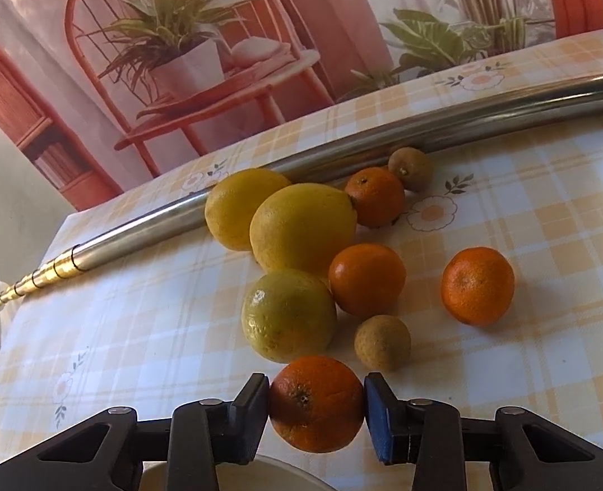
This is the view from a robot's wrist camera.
Find a mandarin and give the pixel. -> (318, 403)
camera to the spot at (263, 154) distance pls
(Unit: inches) Round it. Say it as you would aloud. -> sixteen inches
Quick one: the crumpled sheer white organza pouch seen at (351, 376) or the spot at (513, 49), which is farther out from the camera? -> no crumpled sheer white organza pouch in view
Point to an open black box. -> not in the image
